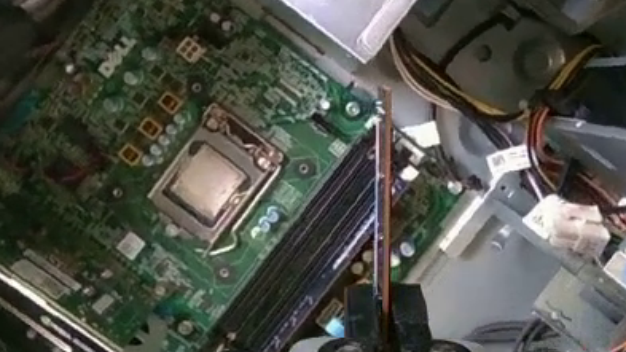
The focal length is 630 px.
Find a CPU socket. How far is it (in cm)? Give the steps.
Pixel: (220, 172)
Endpoints: (182, 226), (250, 129)
Size in the image = sqrt((250 - 182)^2 + (226 - 129)^2) = 118 px
Actual size ≈ 6.7 cm
Depth = focal length * actual size / size in the image = 630 * 6.7 / 118 = 35.8 cm
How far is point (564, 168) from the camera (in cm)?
34.1
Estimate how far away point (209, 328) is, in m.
0.358
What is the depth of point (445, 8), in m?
0.359
